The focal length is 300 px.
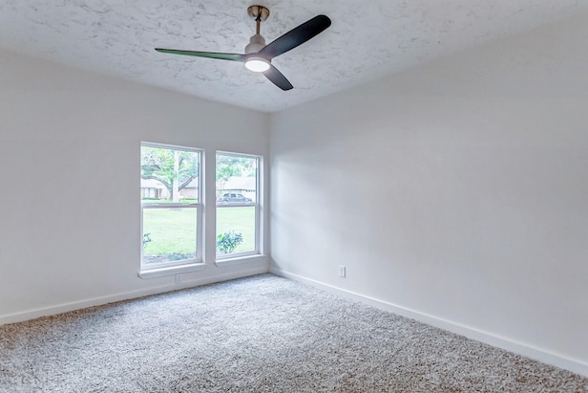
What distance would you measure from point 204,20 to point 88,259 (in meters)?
2.65

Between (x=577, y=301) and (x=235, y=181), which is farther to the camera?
(x=235, y=181)

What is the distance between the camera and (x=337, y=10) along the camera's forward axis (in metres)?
2.11

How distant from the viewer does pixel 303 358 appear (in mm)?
2187

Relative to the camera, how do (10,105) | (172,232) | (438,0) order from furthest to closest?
(172,232) > (10,105) > (438,0)

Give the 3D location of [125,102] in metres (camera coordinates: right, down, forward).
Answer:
(-1.90, -1.05, 3.37)

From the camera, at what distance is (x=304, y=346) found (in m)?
2.35

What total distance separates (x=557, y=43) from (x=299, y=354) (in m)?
2.95

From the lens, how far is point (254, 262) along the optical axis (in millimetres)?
4504

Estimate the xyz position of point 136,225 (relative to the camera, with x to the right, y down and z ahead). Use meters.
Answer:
(-1.83, 0.34, 3.47)

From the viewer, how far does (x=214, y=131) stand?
407 cm

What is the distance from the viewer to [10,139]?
2.75m

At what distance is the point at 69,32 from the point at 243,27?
1442 mm

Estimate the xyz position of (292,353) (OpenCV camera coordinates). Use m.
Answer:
(-0.01, 1.19, 2.25)

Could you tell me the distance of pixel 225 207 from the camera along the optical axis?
429 centimetres

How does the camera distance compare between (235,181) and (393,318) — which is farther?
(235,181)

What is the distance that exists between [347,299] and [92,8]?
11.5 ft

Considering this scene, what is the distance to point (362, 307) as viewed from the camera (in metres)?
3.20

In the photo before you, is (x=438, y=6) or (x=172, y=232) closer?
(x=438, y=6)

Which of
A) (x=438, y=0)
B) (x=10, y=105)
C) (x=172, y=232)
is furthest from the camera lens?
(x=172, y=232)

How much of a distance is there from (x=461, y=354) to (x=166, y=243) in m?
3.33

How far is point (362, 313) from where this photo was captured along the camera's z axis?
9.99ft

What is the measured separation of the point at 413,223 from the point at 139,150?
10.3 ft
